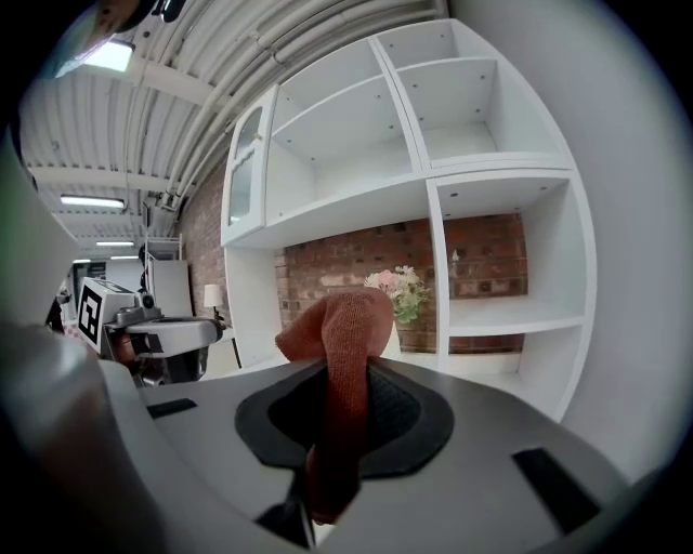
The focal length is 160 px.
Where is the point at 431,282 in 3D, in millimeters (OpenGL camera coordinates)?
(279, -27, -521)

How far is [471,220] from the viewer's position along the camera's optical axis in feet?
1.47

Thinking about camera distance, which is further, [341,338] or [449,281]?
[449,281]

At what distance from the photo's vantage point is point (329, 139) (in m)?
0.47

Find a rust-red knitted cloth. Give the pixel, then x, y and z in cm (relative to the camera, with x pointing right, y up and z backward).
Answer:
[338,346], at (-0.7, -4.4, -9.5)

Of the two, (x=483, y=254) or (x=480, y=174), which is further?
(x=483, y=254)

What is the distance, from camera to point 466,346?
0.47 meters

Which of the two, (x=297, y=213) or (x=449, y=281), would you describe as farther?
(x=449, y=281)

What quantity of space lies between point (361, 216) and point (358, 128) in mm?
324

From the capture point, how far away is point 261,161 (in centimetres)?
40.7

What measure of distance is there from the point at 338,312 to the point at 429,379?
6.8cm

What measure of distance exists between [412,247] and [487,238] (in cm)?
25.5

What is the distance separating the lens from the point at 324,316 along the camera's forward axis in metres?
0.12

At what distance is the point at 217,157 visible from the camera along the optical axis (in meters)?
1.35

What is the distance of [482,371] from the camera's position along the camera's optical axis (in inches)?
14.55

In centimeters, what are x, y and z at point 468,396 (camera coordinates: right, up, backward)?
(5.1, -5.2, -5.1)

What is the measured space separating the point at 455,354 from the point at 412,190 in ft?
1.80

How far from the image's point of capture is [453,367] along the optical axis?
41.5cm
